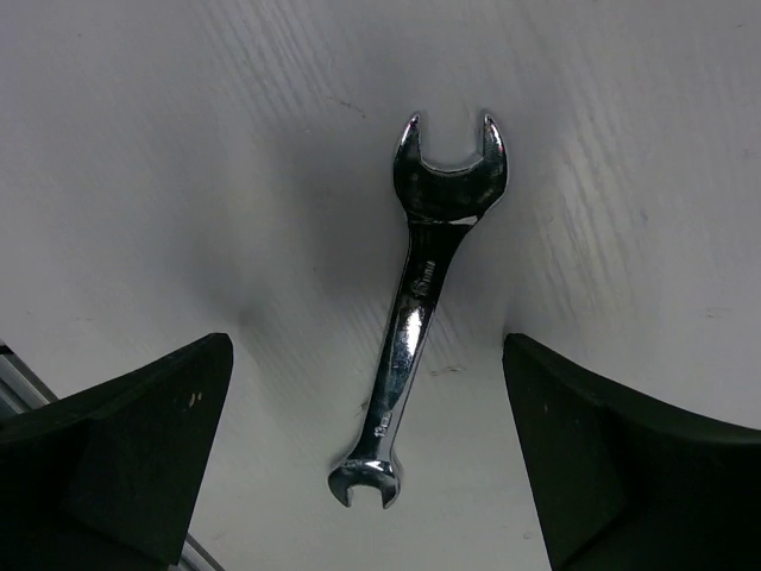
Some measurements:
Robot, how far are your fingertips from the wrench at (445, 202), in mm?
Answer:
51
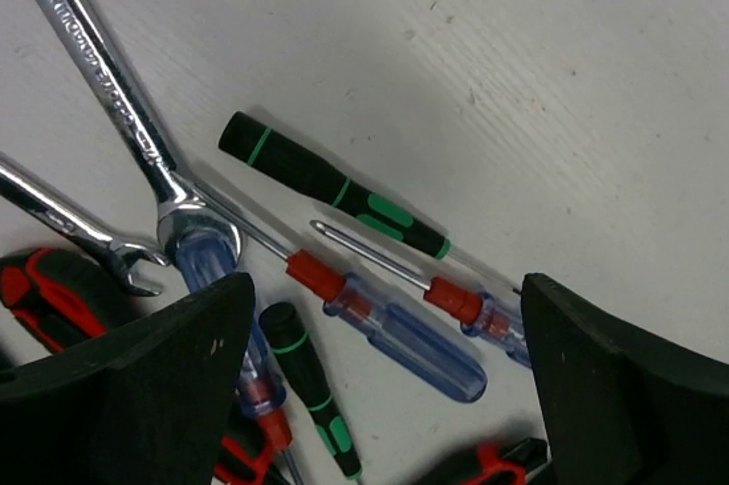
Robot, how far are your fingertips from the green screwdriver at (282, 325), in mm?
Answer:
84
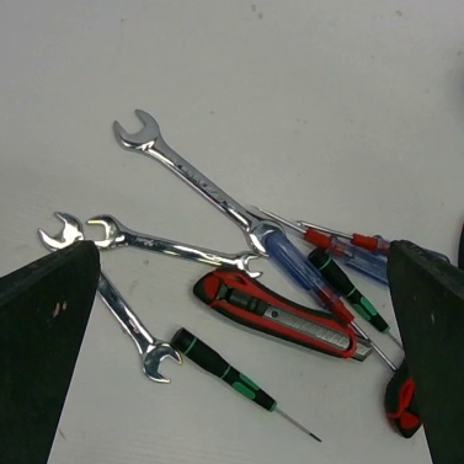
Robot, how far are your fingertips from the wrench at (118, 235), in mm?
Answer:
263
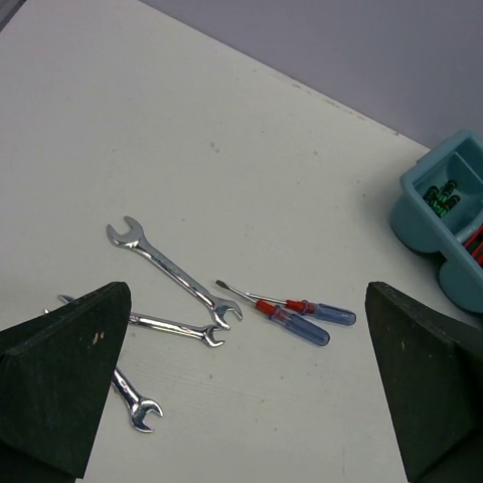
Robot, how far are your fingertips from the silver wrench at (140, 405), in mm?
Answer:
282
